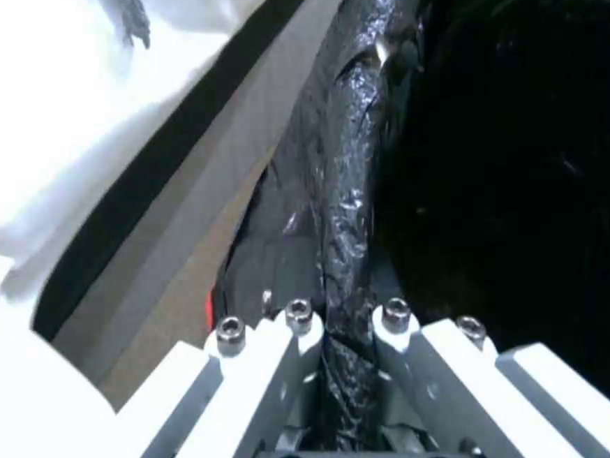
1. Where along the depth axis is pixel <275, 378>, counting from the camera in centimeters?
approximately 7.5 cm
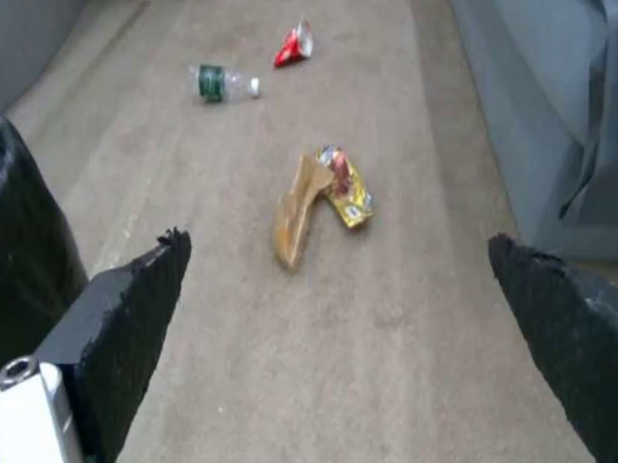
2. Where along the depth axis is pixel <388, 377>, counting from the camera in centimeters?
approximately 49.4 cm
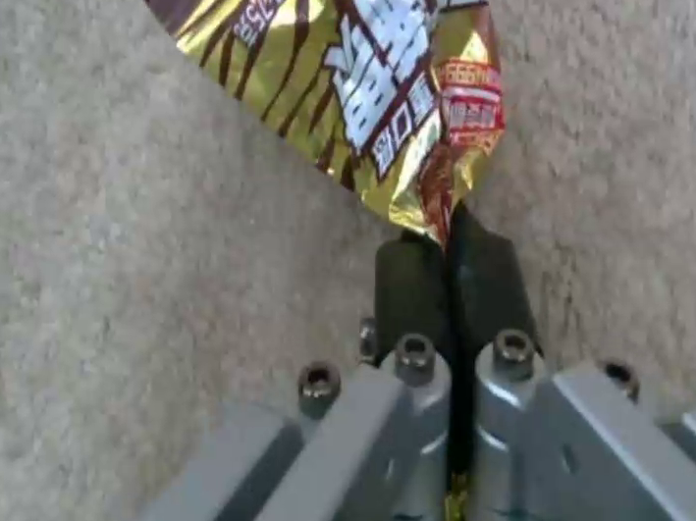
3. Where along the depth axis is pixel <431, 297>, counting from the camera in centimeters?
approximately 10.6 cm
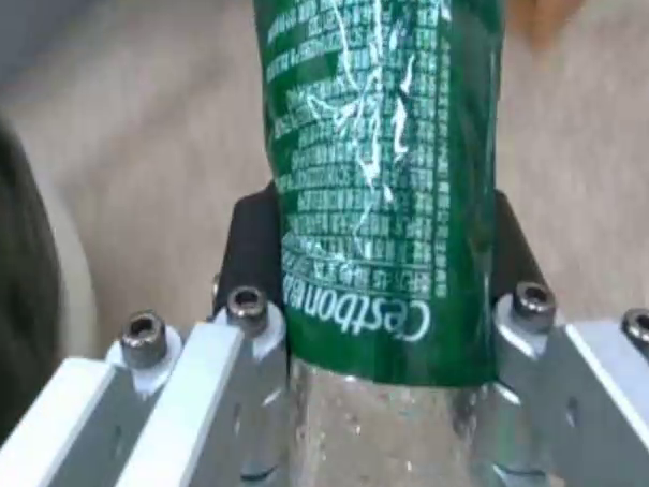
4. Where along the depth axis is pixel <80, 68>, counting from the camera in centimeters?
approximately 65.7 cm
